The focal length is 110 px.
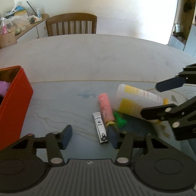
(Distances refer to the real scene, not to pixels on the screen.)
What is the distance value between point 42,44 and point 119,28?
872 millimetres

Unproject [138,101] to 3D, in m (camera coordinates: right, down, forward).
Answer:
(0.058, 0.005, 0.154)

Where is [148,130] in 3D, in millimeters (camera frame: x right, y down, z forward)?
(85, 53, 168)

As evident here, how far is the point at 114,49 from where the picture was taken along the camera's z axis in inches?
13.32

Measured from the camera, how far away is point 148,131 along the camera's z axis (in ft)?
0.55

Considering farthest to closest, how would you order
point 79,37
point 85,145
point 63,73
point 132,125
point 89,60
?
1. point 79,37
2. point 89,60
3. point 63,73
4. point 132,125
5. point 85,145

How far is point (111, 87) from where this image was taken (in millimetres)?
227

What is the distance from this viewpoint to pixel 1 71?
0.545 ft

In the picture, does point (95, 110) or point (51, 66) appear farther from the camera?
point (51, 66)

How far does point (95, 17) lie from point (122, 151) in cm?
99.3

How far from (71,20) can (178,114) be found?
3.427 feet

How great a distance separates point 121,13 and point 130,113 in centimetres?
106.8

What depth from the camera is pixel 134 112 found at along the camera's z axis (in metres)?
0.16

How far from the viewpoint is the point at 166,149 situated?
6.3 cm

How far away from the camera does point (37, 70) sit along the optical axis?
0.846 feet

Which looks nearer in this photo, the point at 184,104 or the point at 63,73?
the point at 184,104

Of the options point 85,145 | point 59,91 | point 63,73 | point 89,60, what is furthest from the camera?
point 89,60

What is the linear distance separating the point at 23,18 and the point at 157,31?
48.82 inches

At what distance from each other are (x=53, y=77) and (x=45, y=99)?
6.5 cm

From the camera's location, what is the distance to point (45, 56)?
0.998 ft

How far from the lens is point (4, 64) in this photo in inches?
11.32

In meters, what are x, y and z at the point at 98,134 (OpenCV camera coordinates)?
(0.001, 0.053, 0.160)

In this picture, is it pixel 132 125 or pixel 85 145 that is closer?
pixel 85 145
